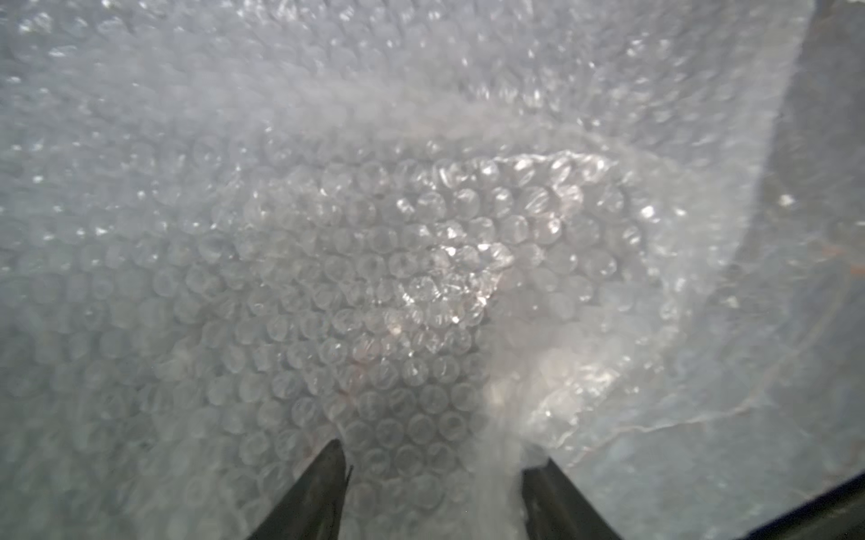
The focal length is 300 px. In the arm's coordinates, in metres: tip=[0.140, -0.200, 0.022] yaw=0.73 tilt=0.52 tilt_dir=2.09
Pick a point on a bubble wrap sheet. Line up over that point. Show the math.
Bubble wrap sheet: at (367, 222)
Spot straight below the gripper: (425, 425)
Error right in the image ≈ -0.020 m
Error up in the image ≈ 0.068 m
Image right, in the arm's axes = (cos(yaw), sin(yaw)) = (cos(0.73), sin(0.73)) = (0.745, 0.667)
Image up, in the arm's axes = (-sin(yaw), cos(yaw)) = (-0.667, 0.745)
Move = error right * image right + error up * image up = -0.020 * (0.745, 0.667) + 0.068 * (-0.667, 0.745) = (-0.060, 0.037) m
New position = tip + move = (0.140, -0.200) + (-0.060, 0.037) = (0.080, -0.163) m
Distance to move = sqrt((-0.060)^2 + 0.037^2) = 0.070 m
Lined up already (within 0.02 m)? 0.070 >= 0.02, so no
